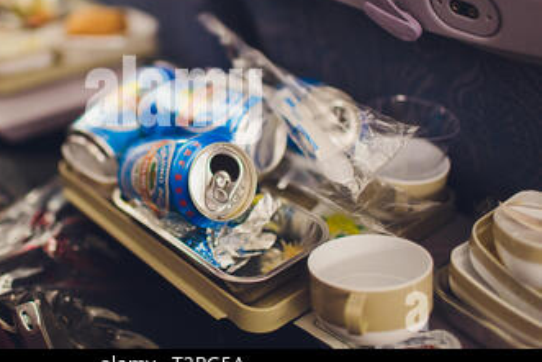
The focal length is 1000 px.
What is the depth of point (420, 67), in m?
0.757
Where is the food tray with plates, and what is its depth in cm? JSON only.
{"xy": [197, 272], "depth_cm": 67.7}
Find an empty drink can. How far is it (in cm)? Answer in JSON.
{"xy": [218, 118], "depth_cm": 71.4}
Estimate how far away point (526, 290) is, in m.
0.592
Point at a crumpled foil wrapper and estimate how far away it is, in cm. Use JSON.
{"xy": [244, 236], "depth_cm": 68.9}
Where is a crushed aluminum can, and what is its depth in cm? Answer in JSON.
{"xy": [190, 179], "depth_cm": 65.4}
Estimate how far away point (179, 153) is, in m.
0.664
